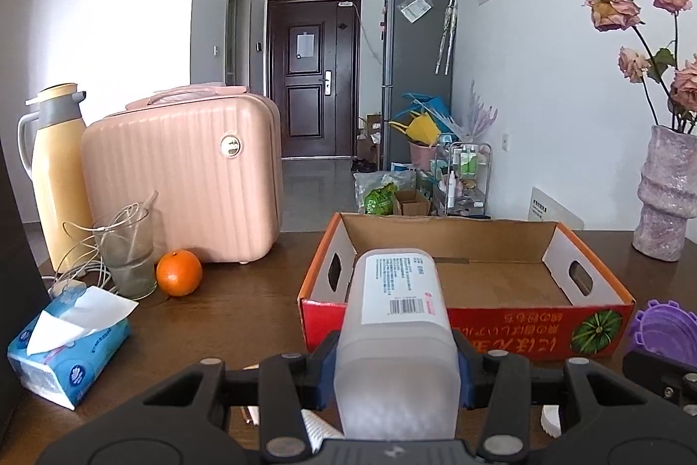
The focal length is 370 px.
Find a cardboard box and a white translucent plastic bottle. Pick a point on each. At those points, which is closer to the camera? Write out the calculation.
Cardboard box: pixel (526, 289), depth ≈ 47.8 cm
White translucent plastic bottle: pixel (396, 370), depth ≈ 10.1 cm
Comparison: 10.1 < 47.8
Closer: white translucent plastic bottle
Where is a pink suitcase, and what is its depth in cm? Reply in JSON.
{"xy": [205, 145], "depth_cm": 41.5}
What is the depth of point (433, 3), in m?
2.518
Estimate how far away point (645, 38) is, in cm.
74.5
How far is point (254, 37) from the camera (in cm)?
354.0
